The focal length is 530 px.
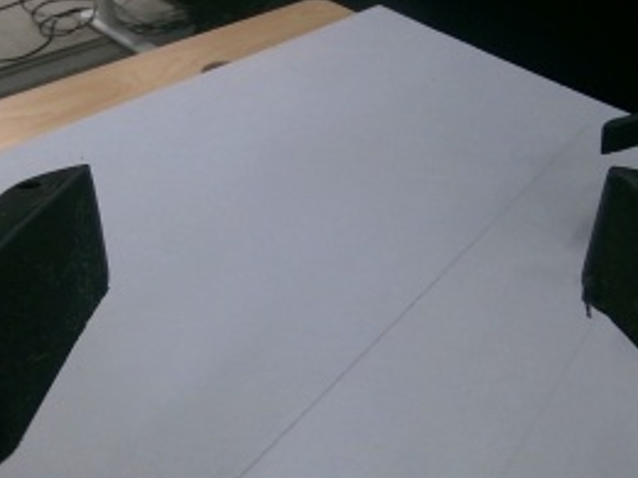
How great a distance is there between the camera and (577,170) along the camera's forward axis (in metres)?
0.471

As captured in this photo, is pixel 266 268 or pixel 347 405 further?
pixel 266 268

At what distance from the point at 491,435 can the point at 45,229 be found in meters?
0.261

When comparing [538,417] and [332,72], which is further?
[332,72]

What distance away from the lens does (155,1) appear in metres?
2.249

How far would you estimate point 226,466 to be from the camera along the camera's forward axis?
24.6cm

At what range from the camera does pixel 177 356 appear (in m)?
0.285

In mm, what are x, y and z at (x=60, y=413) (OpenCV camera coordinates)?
(-124, 83, 253)

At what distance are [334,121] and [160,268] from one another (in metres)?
0.224

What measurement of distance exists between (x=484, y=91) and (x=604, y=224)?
507 millimetres

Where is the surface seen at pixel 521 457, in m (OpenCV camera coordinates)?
(0.103, 0.111, 0.271)

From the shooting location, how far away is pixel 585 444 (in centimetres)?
28.0

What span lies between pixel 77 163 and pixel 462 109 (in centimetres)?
35.2

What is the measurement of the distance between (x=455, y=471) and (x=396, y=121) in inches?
12.58

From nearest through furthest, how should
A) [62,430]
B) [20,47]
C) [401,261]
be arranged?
[62,430], [401,261], [20,47]

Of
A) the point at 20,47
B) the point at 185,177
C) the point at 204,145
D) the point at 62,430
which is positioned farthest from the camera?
the point at 20,47

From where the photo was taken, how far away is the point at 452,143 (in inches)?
18.70

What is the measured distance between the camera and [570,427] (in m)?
0.287

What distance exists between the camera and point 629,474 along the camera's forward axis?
27.2 centimetres

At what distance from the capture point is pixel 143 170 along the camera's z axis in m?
0.394

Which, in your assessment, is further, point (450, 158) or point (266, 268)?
point (450, 158)

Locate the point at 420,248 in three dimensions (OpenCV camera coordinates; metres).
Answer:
(0.070, 0.007, 0.371)

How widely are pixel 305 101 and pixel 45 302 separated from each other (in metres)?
0.441
